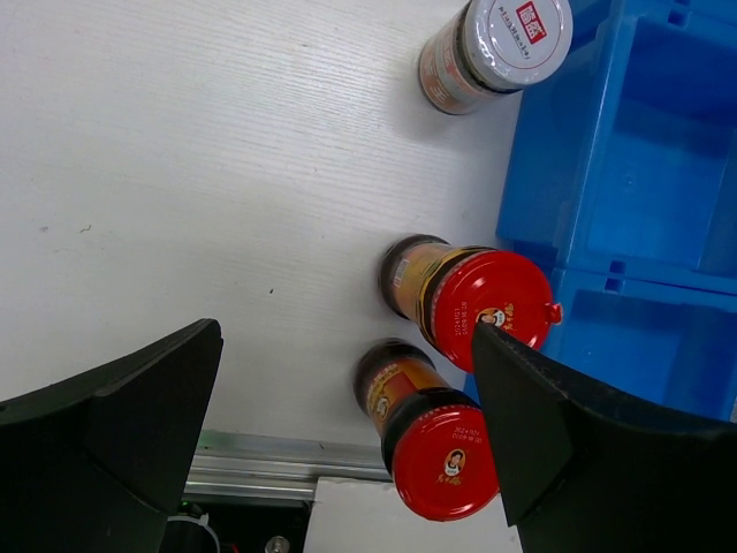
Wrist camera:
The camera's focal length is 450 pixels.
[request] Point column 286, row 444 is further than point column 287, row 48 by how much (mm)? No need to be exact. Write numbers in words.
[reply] fifty-two millimetres
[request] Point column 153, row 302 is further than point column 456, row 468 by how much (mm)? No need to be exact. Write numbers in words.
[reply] eighty-four millimetres
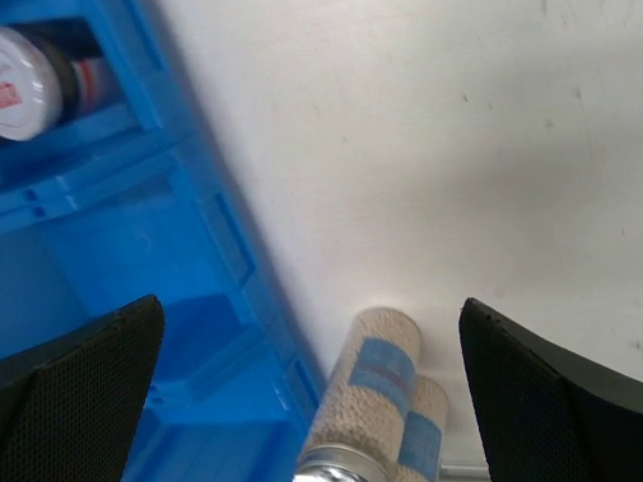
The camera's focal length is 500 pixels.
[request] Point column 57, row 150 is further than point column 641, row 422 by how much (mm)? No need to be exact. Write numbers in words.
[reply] three hundred forty-eight millimetres
